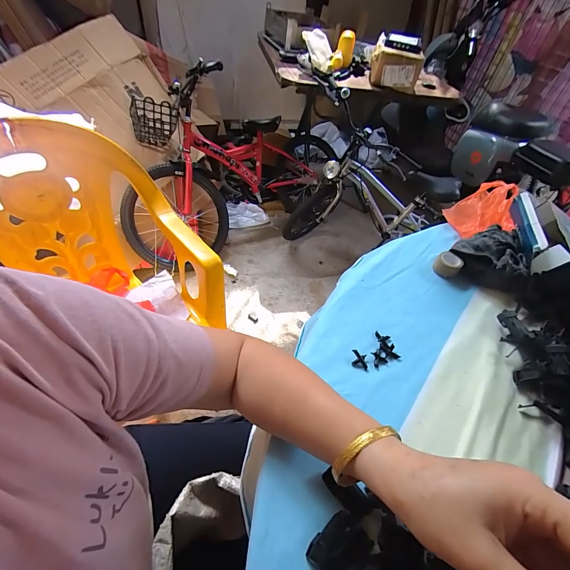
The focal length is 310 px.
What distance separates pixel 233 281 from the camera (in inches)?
62.00

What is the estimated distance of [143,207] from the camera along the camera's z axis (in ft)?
4.663

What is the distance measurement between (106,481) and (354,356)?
0.885ft

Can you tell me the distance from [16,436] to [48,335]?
0.053m

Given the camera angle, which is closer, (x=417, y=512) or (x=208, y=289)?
(x=417, y=512)

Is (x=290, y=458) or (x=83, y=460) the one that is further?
(x=290, y=458)

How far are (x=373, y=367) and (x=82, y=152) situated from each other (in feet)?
2.869

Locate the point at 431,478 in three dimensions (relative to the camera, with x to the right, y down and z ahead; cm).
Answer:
(8.4, 11.1, 17.6)

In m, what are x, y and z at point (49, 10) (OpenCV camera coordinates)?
(-1.321, -1.540, 1.724)

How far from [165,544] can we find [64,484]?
301 mm

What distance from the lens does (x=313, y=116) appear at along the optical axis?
8.346 ft

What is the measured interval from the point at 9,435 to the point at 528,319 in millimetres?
557

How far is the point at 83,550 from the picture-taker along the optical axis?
7.48 inches

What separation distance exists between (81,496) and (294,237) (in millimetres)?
1735

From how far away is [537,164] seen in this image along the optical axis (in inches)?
59.88

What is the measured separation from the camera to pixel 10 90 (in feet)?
4.233

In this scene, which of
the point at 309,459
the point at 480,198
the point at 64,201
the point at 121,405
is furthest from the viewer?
the point at 64,201

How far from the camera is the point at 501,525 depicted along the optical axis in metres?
0.156

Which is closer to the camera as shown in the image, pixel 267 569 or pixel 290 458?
pixel 267 569

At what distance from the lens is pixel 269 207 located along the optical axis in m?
2.058

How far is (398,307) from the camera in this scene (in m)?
0.441

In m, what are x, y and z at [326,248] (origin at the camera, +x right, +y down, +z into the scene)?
(0.251, -0.222, 1.852)

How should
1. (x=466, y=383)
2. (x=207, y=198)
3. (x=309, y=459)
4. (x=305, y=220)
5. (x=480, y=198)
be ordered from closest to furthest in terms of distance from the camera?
(x=309, y=459) → (x=466, y=383) → (x=480, y=198) → (x=207, y=198) → (x=305, y=220)
